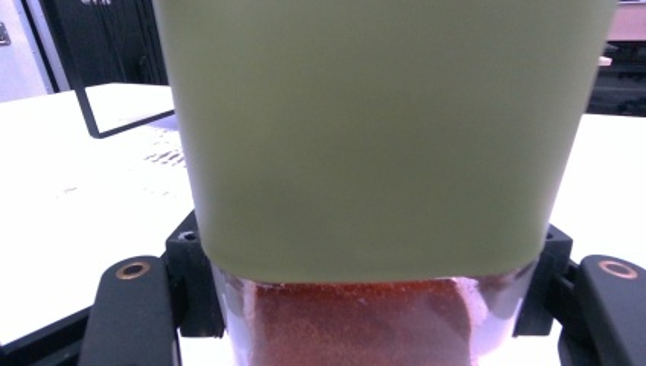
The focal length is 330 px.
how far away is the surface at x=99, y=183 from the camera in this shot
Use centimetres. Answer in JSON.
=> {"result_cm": 24.7}
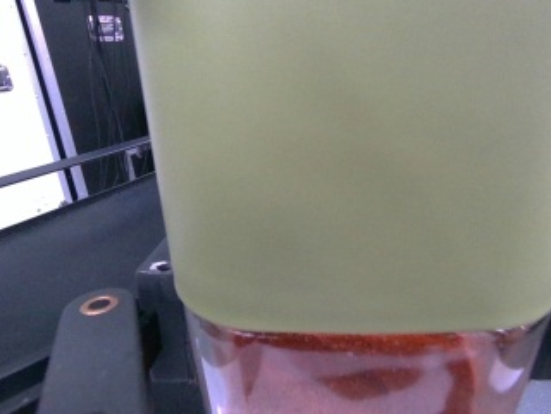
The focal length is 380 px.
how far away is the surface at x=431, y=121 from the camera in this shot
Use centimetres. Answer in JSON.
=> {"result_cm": 4.2}
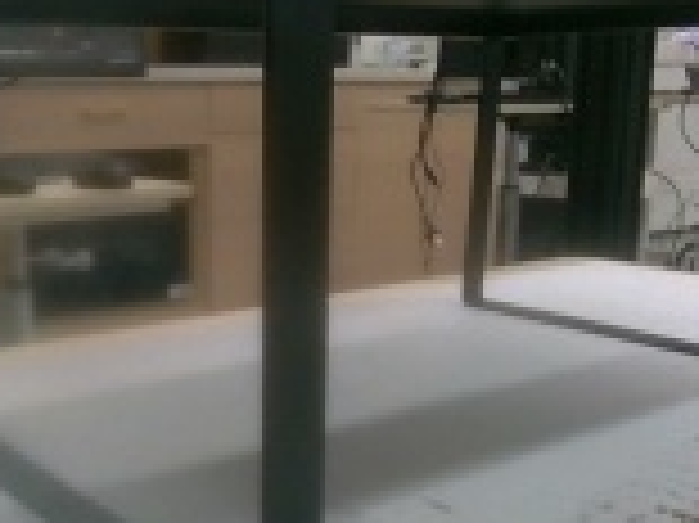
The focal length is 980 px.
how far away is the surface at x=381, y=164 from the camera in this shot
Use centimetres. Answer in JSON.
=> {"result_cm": 191.6}
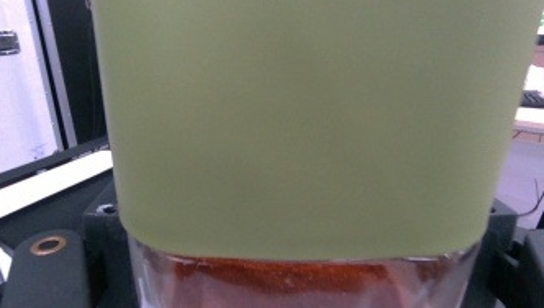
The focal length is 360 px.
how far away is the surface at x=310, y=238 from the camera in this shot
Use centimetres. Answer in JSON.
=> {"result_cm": 5.8}
